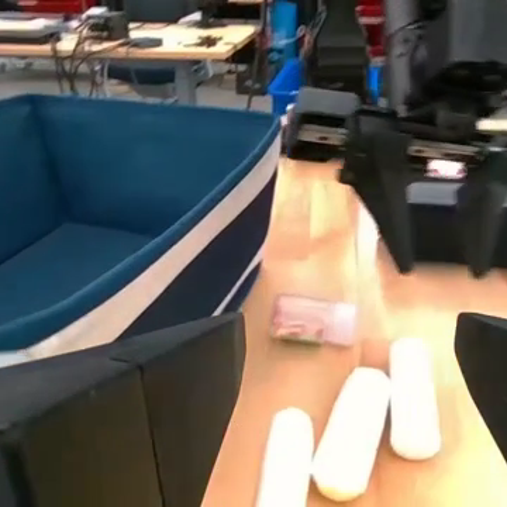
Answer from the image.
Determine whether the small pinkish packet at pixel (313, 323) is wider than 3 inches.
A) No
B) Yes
A
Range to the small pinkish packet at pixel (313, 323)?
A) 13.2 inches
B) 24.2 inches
A
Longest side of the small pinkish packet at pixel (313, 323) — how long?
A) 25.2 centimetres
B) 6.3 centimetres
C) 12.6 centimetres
B
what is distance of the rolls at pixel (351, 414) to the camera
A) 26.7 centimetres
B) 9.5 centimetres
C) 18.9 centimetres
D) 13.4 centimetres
A
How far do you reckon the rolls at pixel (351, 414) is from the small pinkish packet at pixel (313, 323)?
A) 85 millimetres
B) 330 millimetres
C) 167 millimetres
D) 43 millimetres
A
